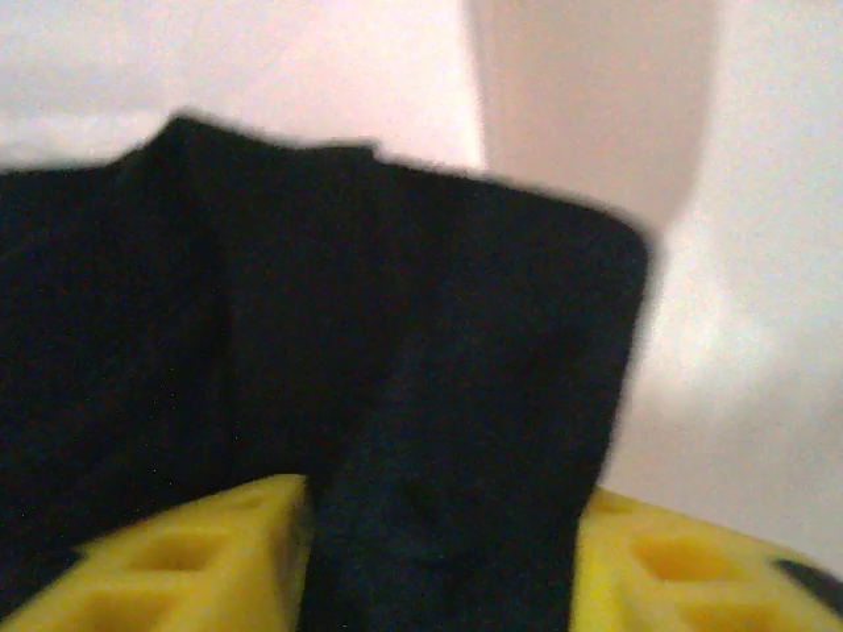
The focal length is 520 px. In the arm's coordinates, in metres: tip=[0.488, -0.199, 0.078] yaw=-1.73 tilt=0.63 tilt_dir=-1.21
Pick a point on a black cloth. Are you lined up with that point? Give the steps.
Black cloth: at (265, 331)
Going straight down, the gripper lands at: (426, 501)
Error right in the image ≈ -0.022 m
Error up in the image ≈ 0.030 m
Image right, in the arm's axes = (cos(yaw), sin(yaw)) = (cos(-1.73), sin(-1.73)) = (-0.159, -0.987)
Image up, in the arm's axes = (-sin(yaw), cos(yaw)) = (0.987, -0.159)
Move = error right × image right + error up × image up = -0.022 × (-0.159, -0.987) + 0.030 × (0.987, -0.159) = (0.033, 0.017) m
New position = tip + move = (0.488, -0.199) + (0.033, 0.017) = (0.521, -0.182) m
Length of the move = √(0.033² + 0.017²) = 0.037 m
Lined up (within 0.02 m)? 0.037 ≥ 0.02, so no
